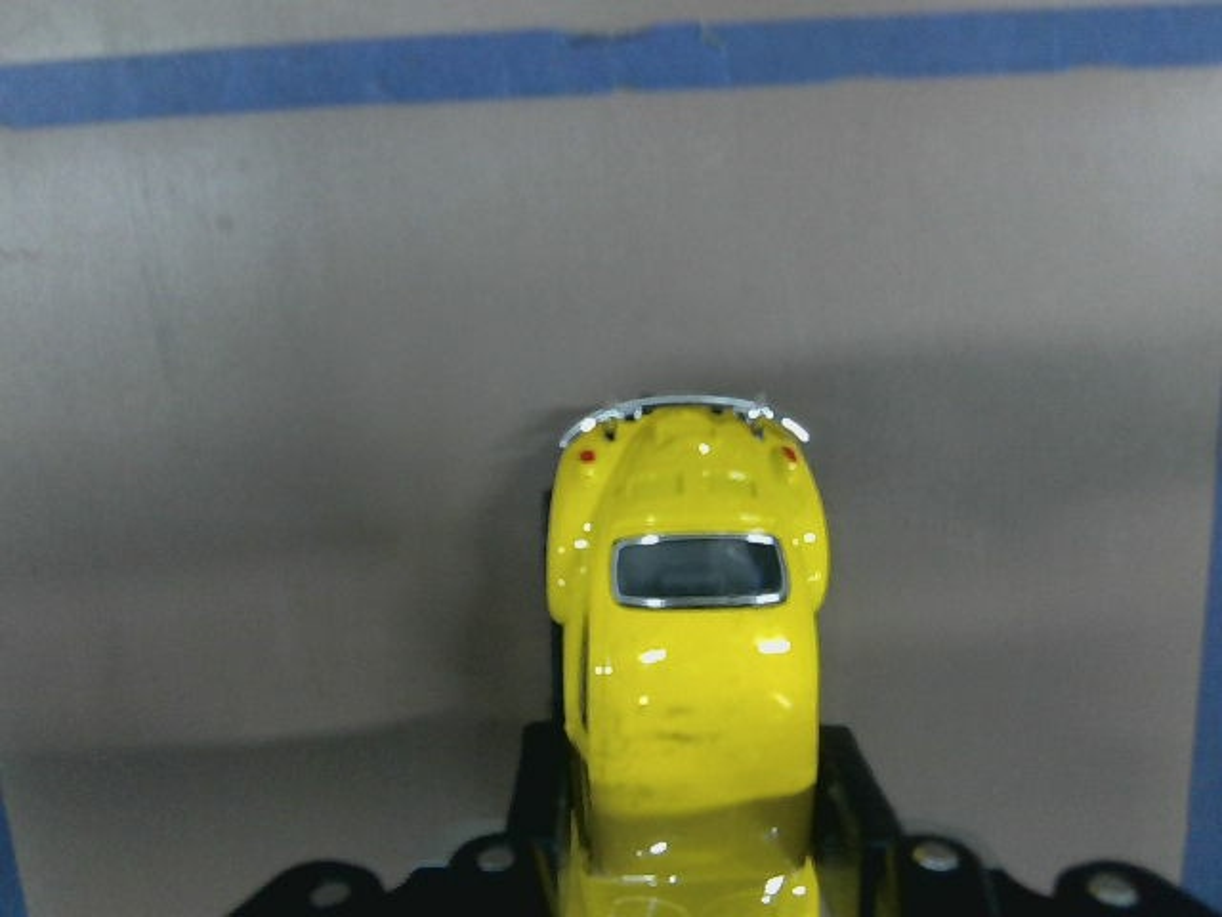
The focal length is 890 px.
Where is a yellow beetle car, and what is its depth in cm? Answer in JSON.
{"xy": [684, 524], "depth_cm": 13.2}
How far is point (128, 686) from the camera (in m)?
0.168
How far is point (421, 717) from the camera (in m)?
0.170
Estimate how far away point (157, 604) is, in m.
0.165
